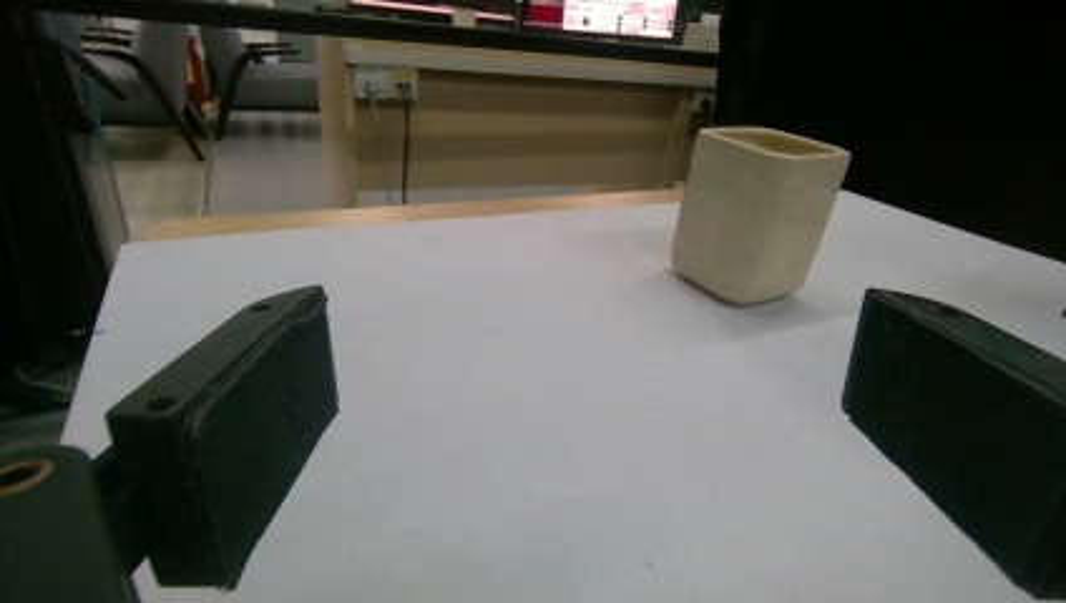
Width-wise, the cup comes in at 9.9 centimetres.
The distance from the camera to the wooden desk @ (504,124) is 173.2 centimetres.
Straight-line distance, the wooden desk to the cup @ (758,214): 149.2 centimetres.
